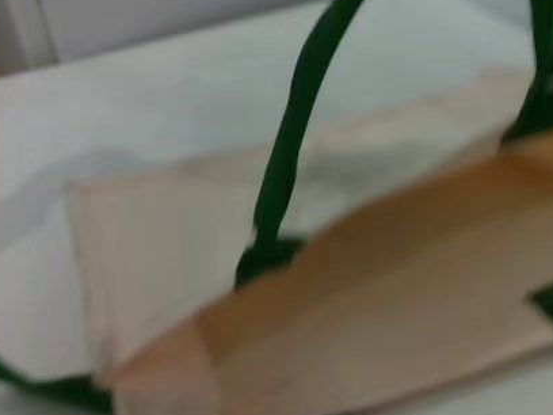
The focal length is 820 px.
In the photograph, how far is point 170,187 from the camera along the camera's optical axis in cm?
60.7

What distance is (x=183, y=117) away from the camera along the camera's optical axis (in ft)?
2.344

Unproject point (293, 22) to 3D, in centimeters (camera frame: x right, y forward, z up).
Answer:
(1.8, 87.4, 19.8)

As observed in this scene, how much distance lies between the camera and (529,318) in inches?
16.75

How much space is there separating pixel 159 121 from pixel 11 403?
1.082 feet

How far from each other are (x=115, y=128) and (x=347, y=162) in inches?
8.80

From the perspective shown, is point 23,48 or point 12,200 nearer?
point 12,200

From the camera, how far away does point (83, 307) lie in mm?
496

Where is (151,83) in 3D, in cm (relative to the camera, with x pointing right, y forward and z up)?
(-12.0, 78.9, 11.9)

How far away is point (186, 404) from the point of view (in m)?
0.409

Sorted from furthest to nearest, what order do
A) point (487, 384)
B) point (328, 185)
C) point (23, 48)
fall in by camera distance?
point (23, 48) > point (328, 185) > point (487, 384)

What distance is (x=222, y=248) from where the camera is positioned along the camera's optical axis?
1.726 ft

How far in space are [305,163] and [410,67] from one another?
192mm

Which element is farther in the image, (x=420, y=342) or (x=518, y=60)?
(x=518, y=60)

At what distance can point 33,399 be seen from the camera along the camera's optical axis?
43.6 centimetres

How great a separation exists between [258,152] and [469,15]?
0.319 m

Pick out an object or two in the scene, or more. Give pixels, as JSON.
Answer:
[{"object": "handbag", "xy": [422, 294]}]

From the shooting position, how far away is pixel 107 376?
17.20 inches
